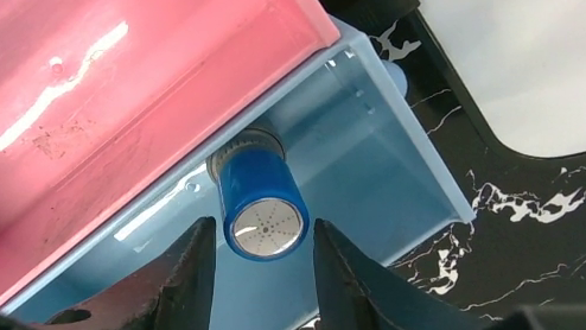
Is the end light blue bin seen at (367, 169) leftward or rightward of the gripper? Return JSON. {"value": "right"}
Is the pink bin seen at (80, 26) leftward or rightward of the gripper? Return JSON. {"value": "left"}
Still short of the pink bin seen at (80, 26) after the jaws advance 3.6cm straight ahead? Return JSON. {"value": true}
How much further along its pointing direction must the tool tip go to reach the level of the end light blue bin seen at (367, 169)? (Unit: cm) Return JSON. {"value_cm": 4.4}
